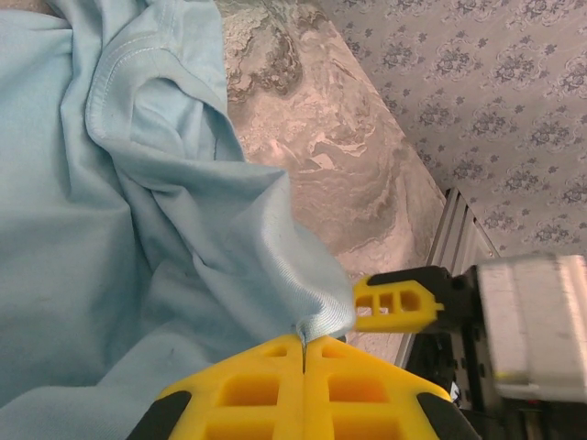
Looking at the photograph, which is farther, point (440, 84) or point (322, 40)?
point (440, 84)

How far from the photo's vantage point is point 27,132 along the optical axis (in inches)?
7.86

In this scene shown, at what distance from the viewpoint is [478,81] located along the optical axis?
0.548 metres

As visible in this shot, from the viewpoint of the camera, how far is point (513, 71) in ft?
1.708

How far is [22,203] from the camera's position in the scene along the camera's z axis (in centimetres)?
18.0

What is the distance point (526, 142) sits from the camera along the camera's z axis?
56.2cm

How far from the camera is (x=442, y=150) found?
0.631m

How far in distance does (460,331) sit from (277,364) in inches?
5.21

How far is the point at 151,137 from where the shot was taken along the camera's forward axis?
23.7cm

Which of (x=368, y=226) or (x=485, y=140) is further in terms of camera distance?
(x=485, y=140)

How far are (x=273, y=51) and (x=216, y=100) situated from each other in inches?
6.54

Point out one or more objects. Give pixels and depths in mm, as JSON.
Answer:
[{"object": "light-blue t-shirt", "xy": [110, 238], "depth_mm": 200}]

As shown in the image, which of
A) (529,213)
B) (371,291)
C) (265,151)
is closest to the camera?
(371,291)

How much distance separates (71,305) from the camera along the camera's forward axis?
0.593 feet

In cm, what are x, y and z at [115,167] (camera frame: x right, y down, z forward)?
(-11.4, -3.3, 22.3)

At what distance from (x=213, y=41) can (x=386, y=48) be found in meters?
0.401

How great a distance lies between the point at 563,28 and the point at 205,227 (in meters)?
0.555

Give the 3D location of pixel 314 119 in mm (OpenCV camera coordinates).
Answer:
(19, -117, 417)
